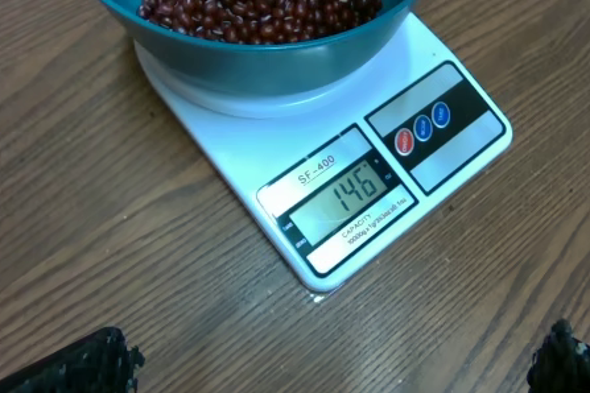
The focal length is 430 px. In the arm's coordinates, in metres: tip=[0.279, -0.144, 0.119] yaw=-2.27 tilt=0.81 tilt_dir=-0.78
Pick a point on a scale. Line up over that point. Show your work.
Scale: pixel (341, 158)
Where the gripper would land: (318, 355)
Error right in the image: about 0.010 m
Error up in the image: about 0.099 m
Image right, in the arm's axes = (cos(yaw), sin(yaw)) = (cos(-2.27), sin(-2.27)) = (-0.644, -0.765)
Image up, in the arm's axes = (-sin(yaw), cos(yaw)) = (0.765, -0.644)
Move = error right * image right + error up * image up = 0.010 * (-0.644, -0.765) + 0.099 * (0.765, -0.644) = (0.069, -0.071) m
Goal = tip + move = (0.279, -0.144) + (0.069, -0.071) = (0.348, -0.215) m
Distance to move = sqrt(0.069^2 + (-0.071)^2) = 0.099 m
Lined up already (within 0.02 m)? 0.099 >= 0.02, so no
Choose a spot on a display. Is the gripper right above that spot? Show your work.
Display: pixel (358, 186)
Where the gripper would land: (318, 355)
Error right in the image: about 0.019 m
Error up in the image: about 0.084 m
Image right, in the arm's axes = (cos(yaw), sin(yaw)) = (cos(-2.27), sin(-2.27)) = (-0.644, -0.765)
Image up, in the arm's axes = (-sin(yaw), cos(yaw)) = (0.765, -0.644)
Move = error right * image right + error up * image up = 0.019 * (-0.644, -0.765) + 0.084 * (0.765, -0.644) = (0.052, -0.069) m
Goal = tip + move = (0.279, -0.144) + (0.052, -0.069) = (0.331, -0.213) m
Distance to move = sqrt(0.052^2 + (-0.069)^2) = 0.086 m
Lined up (within 0.02 m)? 0.086 >= 0.02, so no
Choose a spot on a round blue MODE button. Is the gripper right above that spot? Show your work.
Round blue MODE button: pixel (440, 108)
Where the gripper would land: (318, 355)
Error right in the image: about 0.066 m
Error up in the image: about 0.134 m
Image right, in the arm's axes = (cos(yaw), sin(yaw)) = (cos(-2.27), sin(-2.27)) = (-0.644, -0.765)
Image up, in the arm's axes = (-sin(yaw), cos(yaw)) = (0.765, -0.644)
Move = error right * image right + error up * image up = 0.066 * (-0.644, -0.765) + 0.134 * (0.765, -0.644) = (0.060, -0.137) m
Goal = tip + move = (0.279, -0.144) + (0.060, -0.137) = (0.339, -0.281) m
Distance to move = sqrt(0.060^2 + (-0.137)^2) = 0.150 m
Lined up (within 0.02 m)? 0.150 >= 0.02, so no
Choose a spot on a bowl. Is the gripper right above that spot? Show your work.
Bowl: pixel (243, 70)
Where the gripper would land: (318, 355)
Error right in the image: about -0.035 m
Error up in the image: about 0.105 m
Image right, in the arm's axes = (cos(yaw), sin(yaw)) = (cos(-2.27), sin(-2.27)) = (-0.644, -0.765)
Image up, in the arm's axes = (-sin(yaw), cos(yaw)) = (0.765, -0.644)
Move = error right * image right + error up * image up = -0.035 * (-0.644, -0.765) + 0.105 * (0.765, -0.644) = (0.103, -0.041) m
Goal = tip + move = (0.279, -0.144) + (0.103, -0.041) = (0.382, -0.185) m
Distance to move = sqrt(0.103^2 + (-0.041)^2) = 0.111 m
Lined up (within 0.02 m)? 0.111 >= 0.02, so no
